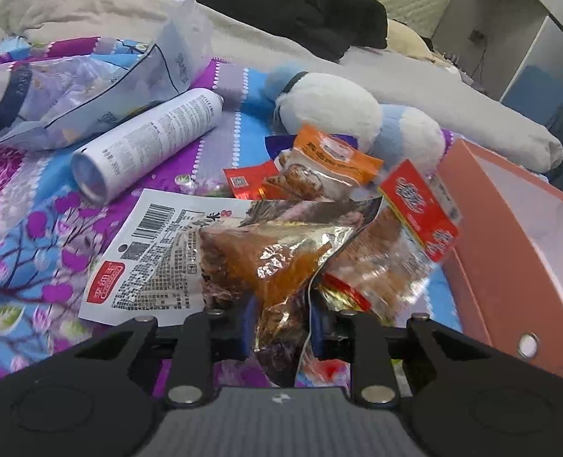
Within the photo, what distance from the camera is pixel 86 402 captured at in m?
0.05

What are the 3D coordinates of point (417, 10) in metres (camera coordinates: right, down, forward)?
(0.823, -1.313, 1.528)

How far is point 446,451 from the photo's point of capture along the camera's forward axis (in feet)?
0.14

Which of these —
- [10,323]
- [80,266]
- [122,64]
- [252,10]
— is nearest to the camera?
[10,323]

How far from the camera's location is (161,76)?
0.983 feet

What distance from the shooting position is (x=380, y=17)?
724 millimetres

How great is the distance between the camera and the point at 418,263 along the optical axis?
299mm

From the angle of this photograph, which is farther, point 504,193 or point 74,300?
point 504,193

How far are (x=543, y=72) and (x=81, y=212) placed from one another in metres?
2.20

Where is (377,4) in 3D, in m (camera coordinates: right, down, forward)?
(0.257, -0.600, 0.700)

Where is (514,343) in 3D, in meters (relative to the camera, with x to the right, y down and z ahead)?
(0.213, 0.107, 0.231)

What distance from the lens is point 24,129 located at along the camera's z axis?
9.28 inches

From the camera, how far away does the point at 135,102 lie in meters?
0.29

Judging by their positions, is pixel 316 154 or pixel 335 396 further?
pixel 316 154

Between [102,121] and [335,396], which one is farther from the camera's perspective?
[102,121]

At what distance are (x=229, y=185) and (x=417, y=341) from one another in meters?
0.26

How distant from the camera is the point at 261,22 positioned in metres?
0.56

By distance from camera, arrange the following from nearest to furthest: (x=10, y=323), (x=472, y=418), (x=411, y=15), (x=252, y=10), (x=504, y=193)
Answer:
(x=472, y=418) < (x=10, y=323) < (x=504, y=193) < (x=252, y=10) < (x=411, y=15)

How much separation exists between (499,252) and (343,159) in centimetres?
19.1

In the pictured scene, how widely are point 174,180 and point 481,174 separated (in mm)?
335

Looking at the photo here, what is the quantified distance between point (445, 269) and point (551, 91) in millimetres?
1815

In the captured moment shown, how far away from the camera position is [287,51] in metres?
0.55

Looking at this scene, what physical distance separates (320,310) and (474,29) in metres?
2.44
